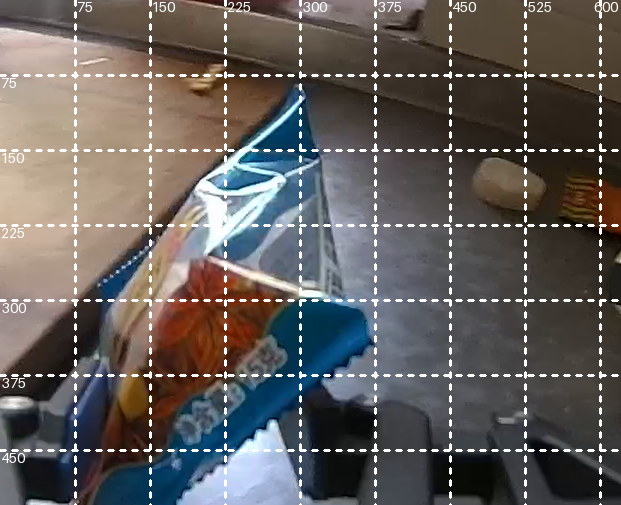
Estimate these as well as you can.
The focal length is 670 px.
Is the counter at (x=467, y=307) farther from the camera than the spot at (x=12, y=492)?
Yes
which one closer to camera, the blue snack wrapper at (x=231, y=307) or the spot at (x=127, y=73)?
The blue snack wrapper at (x=231, y=307)
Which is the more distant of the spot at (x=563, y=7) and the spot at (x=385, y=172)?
The spot at (x=563, y=7)
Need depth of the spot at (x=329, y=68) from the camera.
533 mm
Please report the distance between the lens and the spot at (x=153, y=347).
108 mm
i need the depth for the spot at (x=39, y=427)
98 mm
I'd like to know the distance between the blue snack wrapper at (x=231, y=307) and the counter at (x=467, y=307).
220 mm
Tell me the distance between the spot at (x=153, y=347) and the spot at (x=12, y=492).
41 mm
